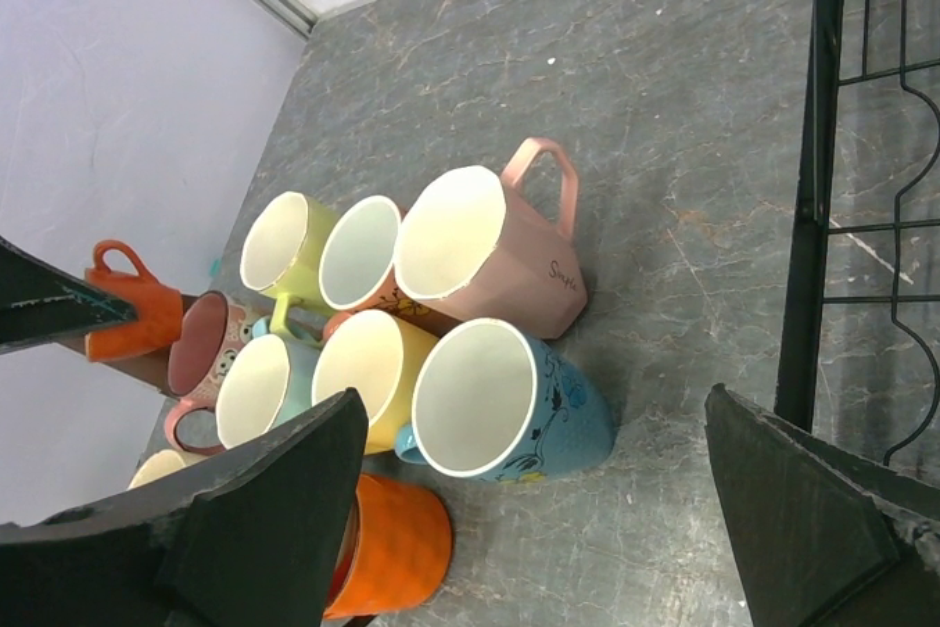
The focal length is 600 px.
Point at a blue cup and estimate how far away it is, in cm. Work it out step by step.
Location: (497, 391)
Opposite edges: (419, 378), (610, 448)
Size in the image = √((610 - 419)² + (448 - 378)²) = 203 px
Physical size ≈ 11.7 cm
Distance from the camera = focal length · physical size / size in the image = 600 · 11.7 / 203 = 34.6 cm
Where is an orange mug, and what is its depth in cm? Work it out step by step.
Location: (394, 565)
Opposite edges: (380, 612), (413, 486)
Size in the image = √((413 - 380)² + (612 - 486)²) = 130 px
Physical size ≈ 7.8 cm
Distance from the camera = focal length · physical size / size in the image = 600 · 7.8 / 130 = 36.0 cm
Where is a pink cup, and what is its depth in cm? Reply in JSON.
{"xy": [218, 319], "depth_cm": 45.4}
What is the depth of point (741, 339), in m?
0.34
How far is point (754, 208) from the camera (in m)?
0.36
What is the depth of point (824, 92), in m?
0.29
